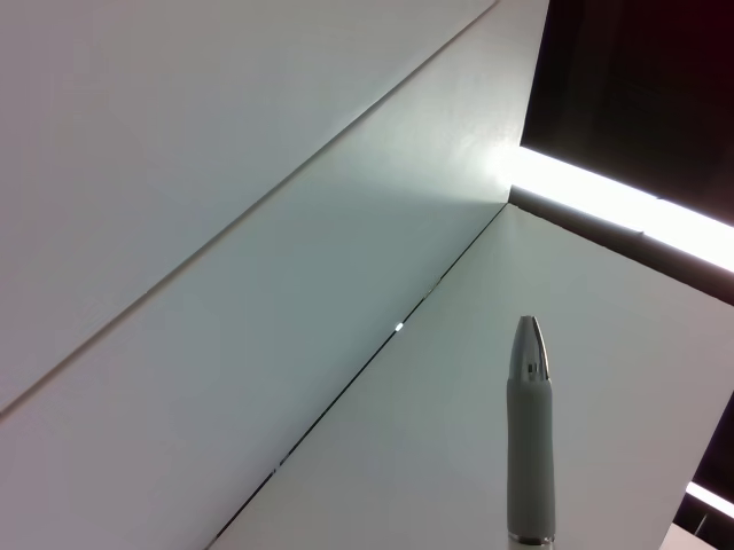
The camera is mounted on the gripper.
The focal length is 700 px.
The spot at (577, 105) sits 311.6 centimetres from the camera.
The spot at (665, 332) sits 92.5 centimetres from the camera.
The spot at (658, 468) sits 80.2 centimetres from the camera.
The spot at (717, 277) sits 271.0 centimetres from the camera.
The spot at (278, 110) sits 51.1 centimetres from the camera.
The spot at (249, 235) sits 55.0 centimetres from the camera.
